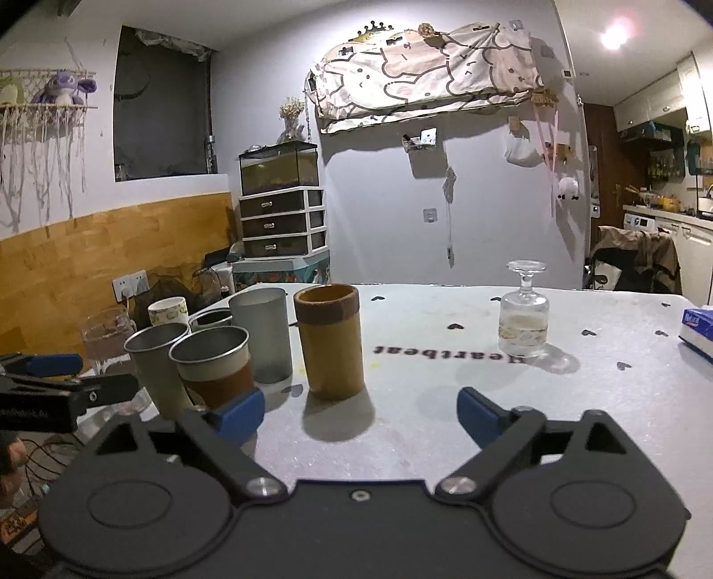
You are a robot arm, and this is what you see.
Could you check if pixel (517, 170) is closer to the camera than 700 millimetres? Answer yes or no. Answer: No.
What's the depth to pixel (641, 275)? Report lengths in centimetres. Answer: Roughly 101 centimetres.
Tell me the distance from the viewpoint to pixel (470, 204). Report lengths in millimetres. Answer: Roughly 1247 millimetres.
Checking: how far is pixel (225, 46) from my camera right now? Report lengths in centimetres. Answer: Roughly 131 centimetres.
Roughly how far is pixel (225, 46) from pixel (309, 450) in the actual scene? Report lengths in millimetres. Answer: Roughly 2042 millimetres.
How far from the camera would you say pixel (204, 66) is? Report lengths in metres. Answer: Roughly 1.35 metres.
